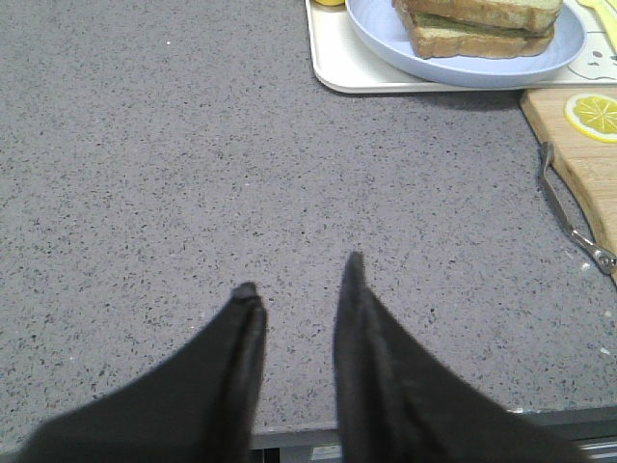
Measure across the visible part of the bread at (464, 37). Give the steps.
Real span ≈ 12.6 cm
Opposite edges: (406, 27), (542, 51)
Span in the image = √((542 − 406)² + (51 − 27)²) = 138 px
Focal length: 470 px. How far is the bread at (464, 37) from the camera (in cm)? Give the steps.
Depth = focal length × real span / span in the image = 470 × 12.6 / 138 = 42.9 cm
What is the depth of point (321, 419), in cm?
26.0
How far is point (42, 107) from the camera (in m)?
0.400
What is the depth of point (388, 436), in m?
0.077
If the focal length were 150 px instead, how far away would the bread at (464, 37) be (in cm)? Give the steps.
Depth = focal length × real span / span in the image = 150 × 12.6 / 138 = 13.7 cm
